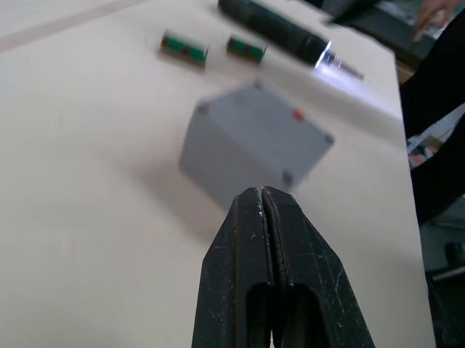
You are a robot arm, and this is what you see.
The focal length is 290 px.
Set the gripper width for the box @ <254, 144>: how wide is it? Use a full sentence.
For the box @ <254, 144>, the width is 7.9 cm.
Please report the distance between the lens and the box @ <254, 144>. Use a full sentence.
From the lens, the box @ <254, 144> is about 17.9 cm away.
